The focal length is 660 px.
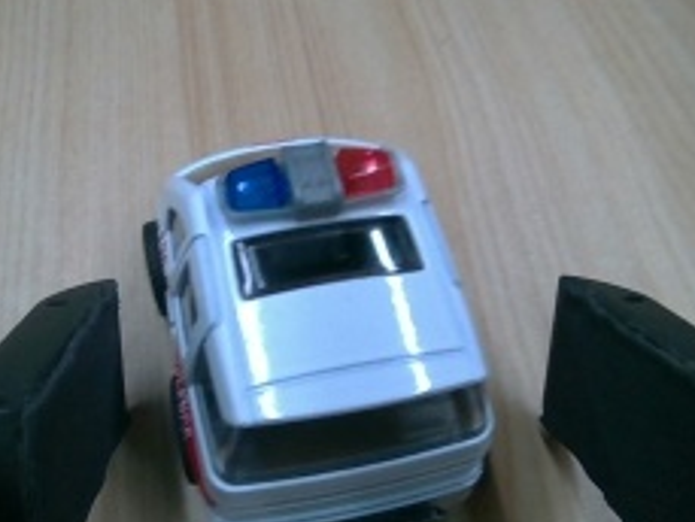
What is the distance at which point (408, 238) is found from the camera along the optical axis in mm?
78

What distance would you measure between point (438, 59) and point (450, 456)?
100 mm

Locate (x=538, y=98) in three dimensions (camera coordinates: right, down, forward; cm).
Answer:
(4.1, -3.5, 14.8)

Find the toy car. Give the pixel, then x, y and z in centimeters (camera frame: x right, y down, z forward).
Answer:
(320,350), at (-0.3, 0.9, 6.9)

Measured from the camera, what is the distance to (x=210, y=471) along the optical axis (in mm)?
75

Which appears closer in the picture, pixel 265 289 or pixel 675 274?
pixel 265 289

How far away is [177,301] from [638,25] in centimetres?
13.6

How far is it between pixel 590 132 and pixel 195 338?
10.3 centimetres

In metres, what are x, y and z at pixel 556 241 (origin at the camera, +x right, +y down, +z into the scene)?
(0.039, -0.004, 0.128)

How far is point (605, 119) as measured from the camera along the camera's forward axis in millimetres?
146

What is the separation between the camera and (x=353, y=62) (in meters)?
0.149

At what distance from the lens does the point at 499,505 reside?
0.101m

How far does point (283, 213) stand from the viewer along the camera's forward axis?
7.6cm

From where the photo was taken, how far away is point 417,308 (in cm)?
7.3

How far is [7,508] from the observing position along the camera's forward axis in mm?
58

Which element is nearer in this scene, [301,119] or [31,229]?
[31,229]

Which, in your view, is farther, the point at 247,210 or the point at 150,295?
the point at 150,295

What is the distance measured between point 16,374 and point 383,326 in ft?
0.125
